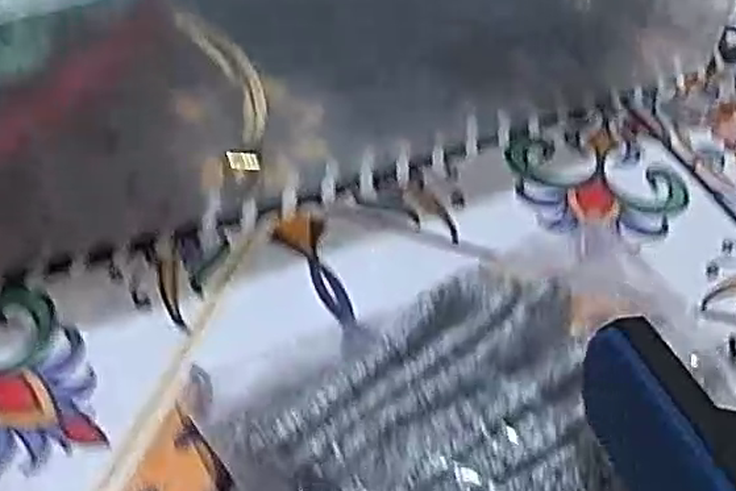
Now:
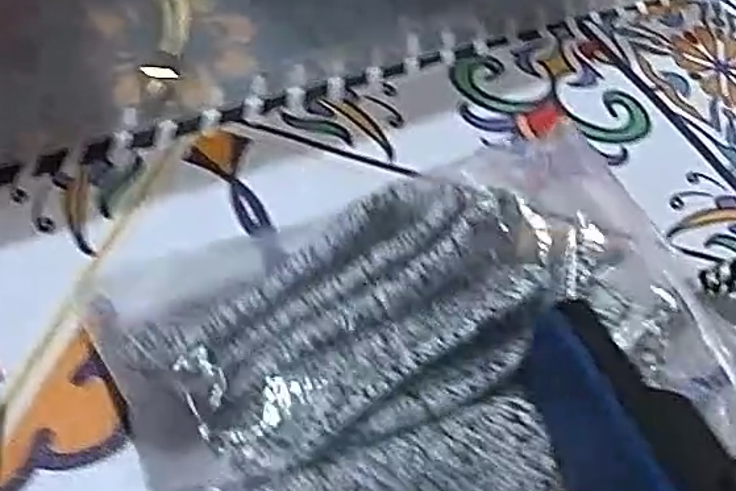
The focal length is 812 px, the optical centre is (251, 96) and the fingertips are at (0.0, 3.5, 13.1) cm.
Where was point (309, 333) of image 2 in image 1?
[392, 410]
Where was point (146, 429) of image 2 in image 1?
out of view
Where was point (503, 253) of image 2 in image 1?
[558, 328]
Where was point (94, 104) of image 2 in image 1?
[180, 189]
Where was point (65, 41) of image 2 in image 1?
[148, 126]
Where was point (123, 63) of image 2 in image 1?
[208, 152]
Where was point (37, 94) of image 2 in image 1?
[122, 171]
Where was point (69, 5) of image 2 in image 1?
[153, 93]
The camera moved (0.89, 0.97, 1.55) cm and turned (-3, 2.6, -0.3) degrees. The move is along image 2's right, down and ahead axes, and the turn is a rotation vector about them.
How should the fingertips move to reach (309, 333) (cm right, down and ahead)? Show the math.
In image 1: (392, 410)
Lens distortion: too large to triangulate
Depth by eye ≈ 11.1 cm
Right of the camera ≈ 0.8 cm
Down from the camera ≈ 3.4 cm
Offset = (right, down, depth) − fingertips = (0.8, 3.4, 11.1) − (0.0, 3.5, 13.1) = (0.8, -0.1, -2.0) cm
Between the fingers? yes
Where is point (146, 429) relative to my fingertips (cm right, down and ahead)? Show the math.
In image 1: out of view, so can't triangulate
Depth by eye ≈ 11.4 cm
Right of the camera ≈ -1.6 cm
Down from the camera ≈ 5.0 cm
Offset = (right, down, depth) − fingertips = (-1.6, 5.0, 11.4) − (0.0, 3.5, 13.1) = (-1.6, 1.5, -1.7) cm
Between the fingers? maybe
